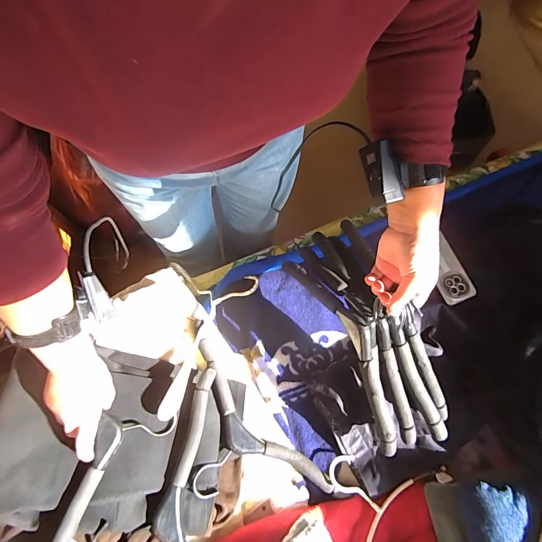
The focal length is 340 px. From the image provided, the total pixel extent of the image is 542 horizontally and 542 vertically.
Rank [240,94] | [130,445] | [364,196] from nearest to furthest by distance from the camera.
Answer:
[240,94]
[130,445]
[364,196]

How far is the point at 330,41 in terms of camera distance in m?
0.21

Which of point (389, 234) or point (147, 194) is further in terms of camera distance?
point (147, 194)

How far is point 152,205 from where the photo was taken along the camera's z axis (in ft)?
1.97

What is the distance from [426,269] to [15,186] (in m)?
0.42

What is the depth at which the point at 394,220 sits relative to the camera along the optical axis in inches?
16.47

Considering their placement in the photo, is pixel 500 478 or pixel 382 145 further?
pixel 500 478

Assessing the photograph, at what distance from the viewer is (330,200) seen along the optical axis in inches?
46.07

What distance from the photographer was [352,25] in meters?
0.21

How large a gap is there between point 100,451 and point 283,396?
12.12 inches

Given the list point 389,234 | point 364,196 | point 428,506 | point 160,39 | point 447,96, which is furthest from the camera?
point 364,196

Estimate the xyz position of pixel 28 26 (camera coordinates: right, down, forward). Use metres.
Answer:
(-0.113, -0.114, 0.157)

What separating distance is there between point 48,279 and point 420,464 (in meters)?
0.64

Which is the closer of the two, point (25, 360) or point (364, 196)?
point (25, 360)

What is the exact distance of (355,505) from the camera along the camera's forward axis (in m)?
0.55

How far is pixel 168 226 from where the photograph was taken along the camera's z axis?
2.241 ft

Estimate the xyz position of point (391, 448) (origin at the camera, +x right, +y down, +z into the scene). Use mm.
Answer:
(191, 282, 534)

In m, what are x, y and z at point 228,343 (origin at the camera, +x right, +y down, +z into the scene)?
(-0.081, 0.139, 0.647)

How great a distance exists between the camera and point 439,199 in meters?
0.39

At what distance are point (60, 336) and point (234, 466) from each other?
355mm

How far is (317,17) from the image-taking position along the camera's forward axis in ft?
0.65

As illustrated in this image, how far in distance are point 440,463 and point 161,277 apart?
0.62 m

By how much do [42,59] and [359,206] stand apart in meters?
1.05
